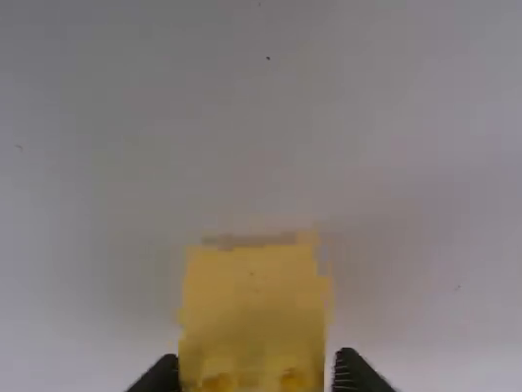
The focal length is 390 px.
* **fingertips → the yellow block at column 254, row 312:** 2.1 cm
